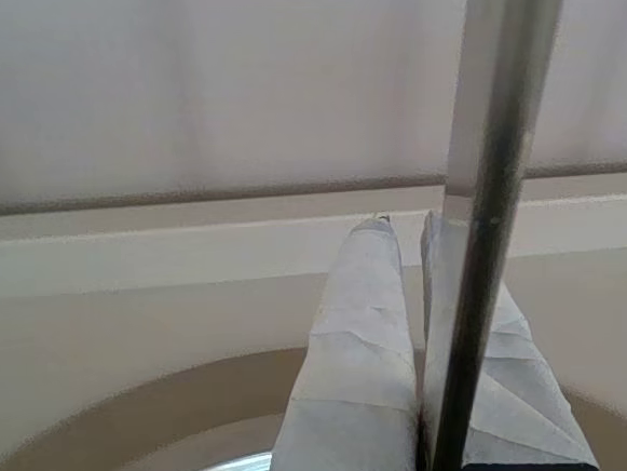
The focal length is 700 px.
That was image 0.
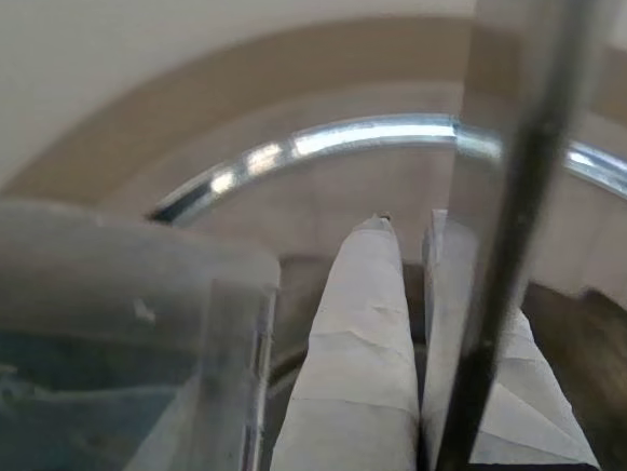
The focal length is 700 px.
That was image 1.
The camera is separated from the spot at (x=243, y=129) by 218mm.
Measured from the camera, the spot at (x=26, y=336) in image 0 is 269mm away.
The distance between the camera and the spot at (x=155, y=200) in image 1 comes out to 209mm.
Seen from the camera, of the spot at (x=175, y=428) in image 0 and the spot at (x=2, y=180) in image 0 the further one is the spot at (x=2, y=180) in image 0.
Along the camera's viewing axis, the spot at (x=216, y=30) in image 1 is 241mm out.
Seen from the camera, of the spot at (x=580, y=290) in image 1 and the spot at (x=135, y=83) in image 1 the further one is the spot at (x=135, y=83) in image 1.
